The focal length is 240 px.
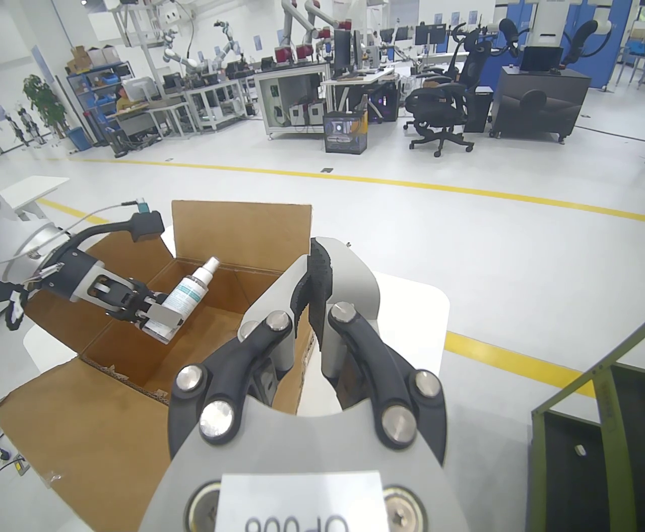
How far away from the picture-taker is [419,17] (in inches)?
165.22

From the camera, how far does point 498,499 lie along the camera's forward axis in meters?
0.660

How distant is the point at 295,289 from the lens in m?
0.104

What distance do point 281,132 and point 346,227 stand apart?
2.477 metres

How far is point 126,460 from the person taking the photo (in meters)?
0.220

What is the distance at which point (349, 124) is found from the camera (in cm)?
267.6

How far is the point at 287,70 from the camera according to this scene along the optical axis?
9.981ft

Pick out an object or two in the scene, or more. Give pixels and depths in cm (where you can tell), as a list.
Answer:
- spray bottle [191, 291]: 35.0 cm
- green-framed dark bin [589, 444]
- box [242, 237]: 43.8 cm

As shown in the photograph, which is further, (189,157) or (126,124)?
(126,124)

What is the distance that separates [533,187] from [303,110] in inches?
111.08

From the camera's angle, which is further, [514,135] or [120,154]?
[120,154]

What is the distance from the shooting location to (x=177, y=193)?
2625mm

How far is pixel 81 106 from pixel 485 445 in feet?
22.836

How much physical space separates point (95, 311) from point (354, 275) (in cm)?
46.3

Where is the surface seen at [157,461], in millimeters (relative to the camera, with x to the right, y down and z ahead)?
(-149, 199, 222)

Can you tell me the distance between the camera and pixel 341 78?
2.716 metres

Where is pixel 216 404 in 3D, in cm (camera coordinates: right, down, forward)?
(-2.4, 3.7, 5.9)

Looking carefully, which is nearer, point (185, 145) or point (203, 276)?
point (203, 276)
